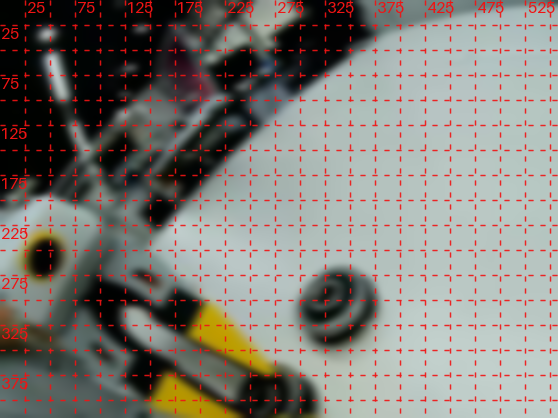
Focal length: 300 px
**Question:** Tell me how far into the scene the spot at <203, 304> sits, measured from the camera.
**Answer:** 0.143 m

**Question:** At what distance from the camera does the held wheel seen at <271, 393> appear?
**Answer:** 0.120 m

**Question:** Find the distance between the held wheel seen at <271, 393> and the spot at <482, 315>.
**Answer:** 0.106 m

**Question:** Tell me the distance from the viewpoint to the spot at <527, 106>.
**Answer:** 0.178 m

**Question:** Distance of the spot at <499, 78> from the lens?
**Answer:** 0.233 m

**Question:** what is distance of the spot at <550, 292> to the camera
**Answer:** 0.086 m

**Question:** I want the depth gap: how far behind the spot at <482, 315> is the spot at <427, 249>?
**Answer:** 0.048 m

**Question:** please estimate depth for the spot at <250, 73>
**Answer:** 2.255 m

